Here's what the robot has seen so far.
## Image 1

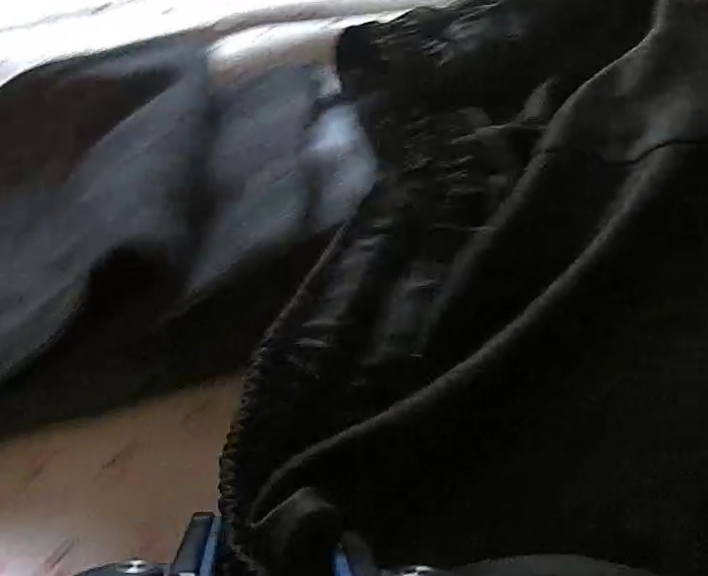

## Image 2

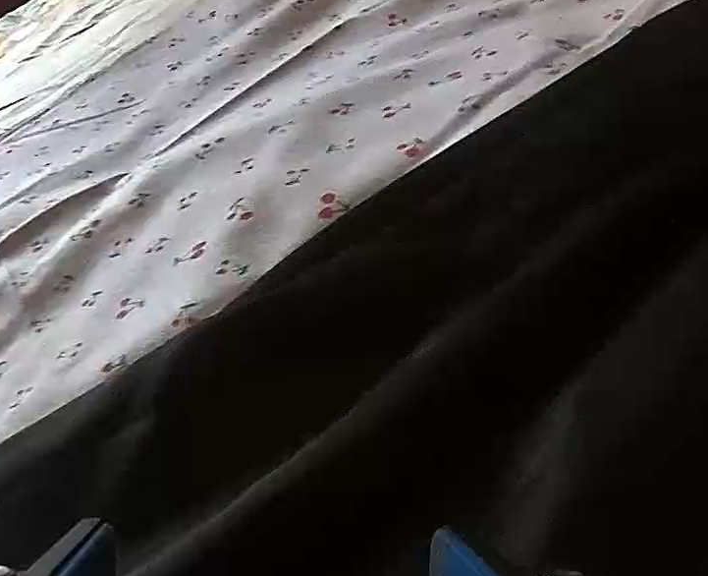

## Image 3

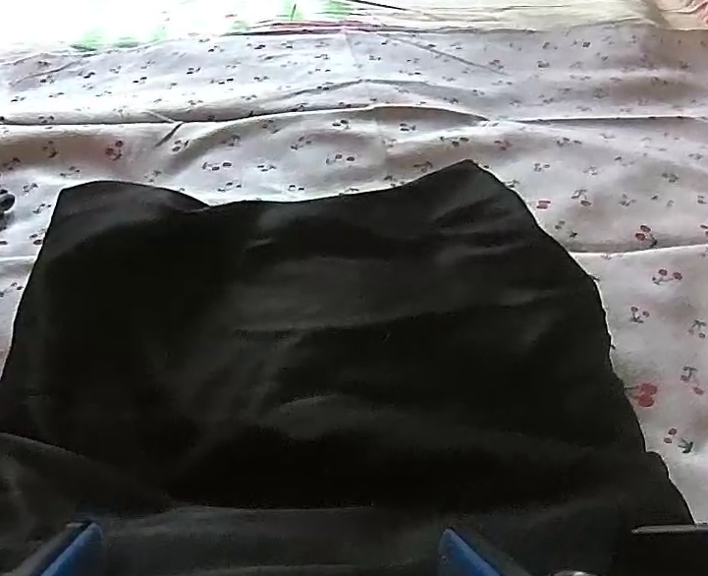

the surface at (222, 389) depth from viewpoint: 23.8 centimeters
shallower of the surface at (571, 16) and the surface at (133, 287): the surface at (133, 287)
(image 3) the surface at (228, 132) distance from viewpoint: 50.6 centimeters
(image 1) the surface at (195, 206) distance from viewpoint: 25.2 centimeters
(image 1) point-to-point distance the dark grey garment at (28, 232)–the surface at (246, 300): 10.5 centimeters
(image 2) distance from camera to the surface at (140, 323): 30.2 centimeters
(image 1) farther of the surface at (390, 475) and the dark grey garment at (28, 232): the dark grey garment at (28, 232)
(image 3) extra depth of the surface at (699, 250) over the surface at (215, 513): 19.6 centimeters
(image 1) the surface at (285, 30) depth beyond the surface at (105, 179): 15.8 centimeters
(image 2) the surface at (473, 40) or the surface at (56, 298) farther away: the surface at (473, 40)
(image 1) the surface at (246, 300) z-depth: 23.5 centimeters
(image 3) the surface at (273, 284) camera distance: 29.1 centimeters
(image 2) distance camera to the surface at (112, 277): 34.3 centimeters
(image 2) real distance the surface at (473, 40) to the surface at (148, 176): 20.0 centimeters
